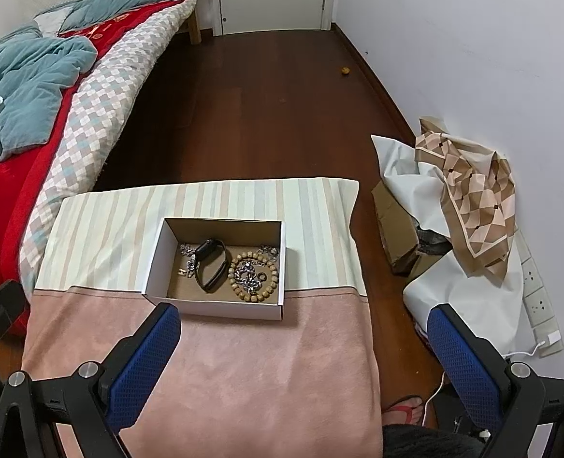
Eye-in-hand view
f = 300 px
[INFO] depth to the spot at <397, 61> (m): 1.16
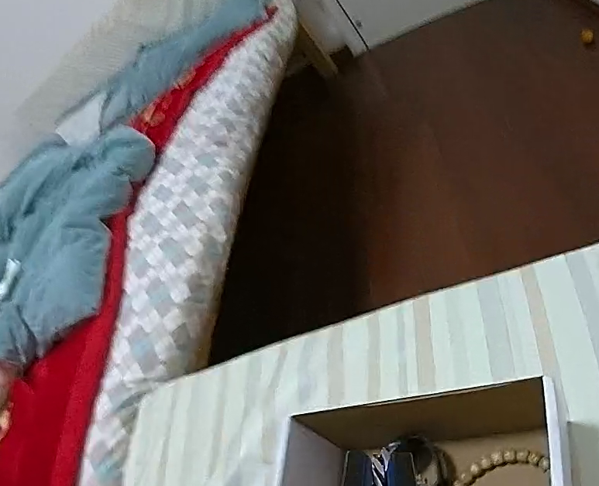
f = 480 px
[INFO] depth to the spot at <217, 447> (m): 0.43
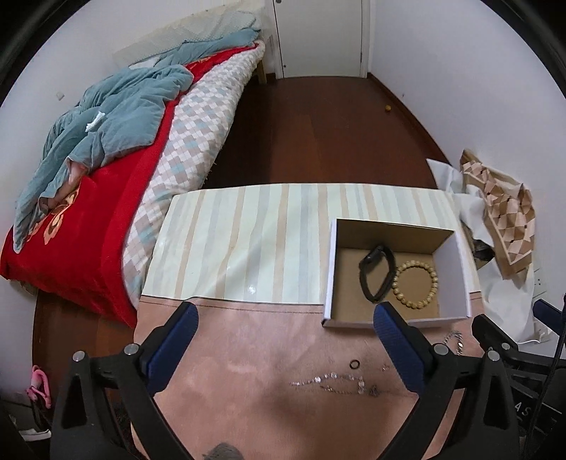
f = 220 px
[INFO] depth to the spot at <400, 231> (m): 0.25
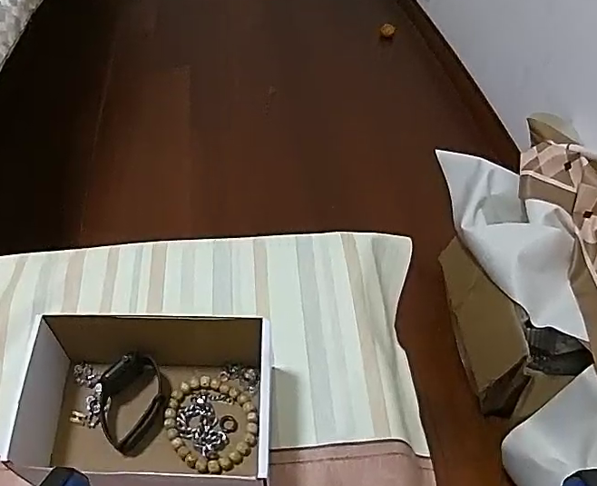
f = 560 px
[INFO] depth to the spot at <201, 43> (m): 1.66
